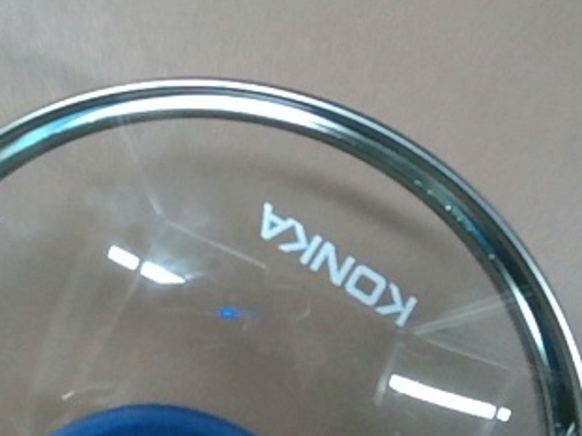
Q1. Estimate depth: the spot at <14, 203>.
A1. Estimated at 24.8 centimetres.

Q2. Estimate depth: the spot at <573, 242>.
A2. Estimated at 26.9 centimetres.

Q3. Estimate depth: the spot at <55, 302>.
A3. Estimated at 25.6 centimetres.

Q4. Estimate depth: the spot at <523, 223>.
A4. Estimated at 26.7 centimetres.

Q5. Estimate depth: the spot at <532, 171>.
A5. Estimated at 26.6 centimetres.

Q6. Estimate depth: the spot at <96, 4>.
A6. Estimated at 24.7 centimetres.

